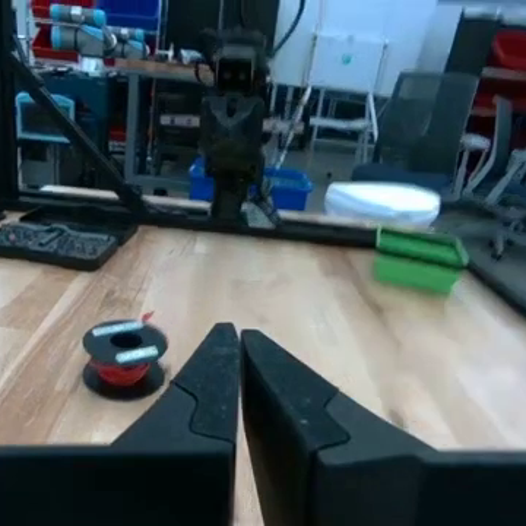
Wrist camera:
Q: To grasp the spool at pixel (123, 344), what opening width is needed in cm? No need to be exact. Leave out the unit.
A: 5
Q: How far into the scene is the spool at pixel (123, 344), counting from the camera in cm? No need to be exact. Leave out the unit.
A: 39
